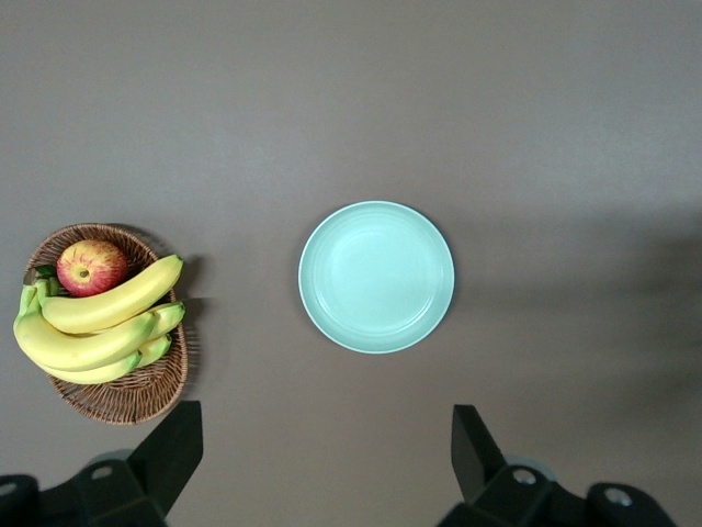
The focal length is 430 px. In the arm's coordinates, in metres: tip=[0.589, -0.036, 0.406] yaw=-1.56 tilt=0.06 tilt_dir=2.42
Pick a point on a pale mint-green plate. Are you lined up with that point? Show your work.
Pale mint-green plate: at (375, 276)
Going straight down, the gripper lands at: (358, 275)
Gap right in the picture ~ 0.023 m
Gap up in the picture ~ 0.000 m
Picture right, in the arm's axes = (cos(yaw), sin(yaw)) = (cos(-1.56), sin(-1.56)) = (0.011, -1.000)
Picture up, in the arm's axes = (-sin(yaw), cos(yaw)) = (1.000, 0.011)
Move = gap right * picture right + gap up * picture up = 0.023 * (0.011, -1.000) + 0.000 * (1.000, 0.011) = (0.000, -0.023) m
Goal = tip + move = (0.589, -0.036) + (0.000, -0.023) = (0.589, -0.059) m
Length of the move = sqrt(0.000**2 + (-0.023)**2) = 0.023 m
Lined up (within 0.02 m)? 0.023 >= 0.02, so no
